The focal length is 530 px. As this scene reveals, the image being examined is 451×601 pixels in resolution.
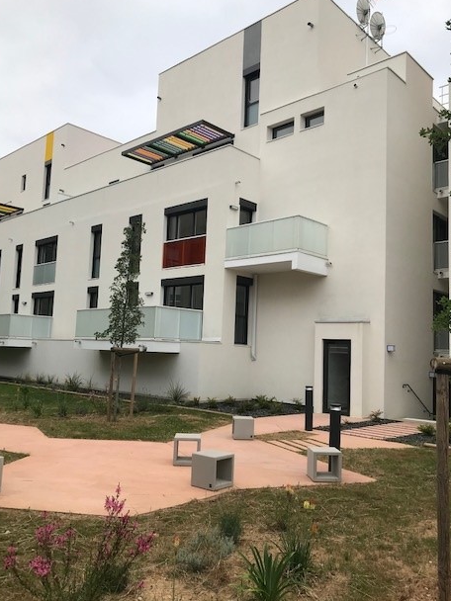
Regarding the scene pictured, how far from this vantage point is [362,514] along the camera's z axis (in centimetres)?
616

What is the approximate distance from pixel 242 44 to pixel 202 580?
22.4m

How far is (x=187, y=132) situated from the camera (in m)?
21.9

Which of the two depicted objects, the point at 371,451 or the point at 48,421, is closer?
the point at 371,451

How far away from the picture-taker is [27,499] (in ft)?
20.9

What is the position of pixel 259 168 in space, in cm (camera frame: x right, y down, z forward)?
(133, -514, 2061)

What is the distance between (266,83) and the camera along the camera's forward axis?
69.8ft

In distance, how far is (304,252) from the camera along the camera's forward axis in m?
17.1

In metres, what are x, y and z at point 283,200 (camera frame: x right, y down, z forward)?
(2.16, -3.74, 19.71)

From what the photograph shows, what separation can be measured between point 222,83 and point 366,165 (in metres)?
8.93

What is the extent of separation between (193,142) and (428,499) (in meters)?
19.3

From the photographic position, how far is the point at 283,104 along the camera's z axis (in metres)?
20.8

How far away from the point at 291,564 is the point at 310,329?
14228 millimetres

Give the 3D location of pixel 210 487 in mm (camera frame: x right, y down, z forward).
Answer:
(-205, 2510, 7074)

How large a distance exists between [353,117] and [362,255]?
4.83 m

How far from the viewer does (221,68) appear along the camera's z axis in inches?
910

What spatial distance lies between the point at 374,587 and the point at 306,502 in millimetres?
1527

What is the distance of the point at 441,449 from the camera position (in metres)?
3.62

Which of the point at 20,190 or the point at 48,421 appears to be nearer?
the point at 48,421

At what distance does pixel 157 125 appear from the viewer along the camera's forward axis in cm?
2629

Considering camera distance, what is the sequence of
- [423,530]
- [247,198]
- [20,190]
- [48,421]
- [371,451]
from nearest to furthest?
1. [423,530]
2. [371,451]
3. [48,421]
4. [247,198]
5. [20,190]

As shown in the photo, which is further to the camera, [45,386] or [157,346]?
[45,386]

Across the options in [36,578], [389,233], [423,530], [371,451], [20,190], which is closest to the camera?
[36,578]
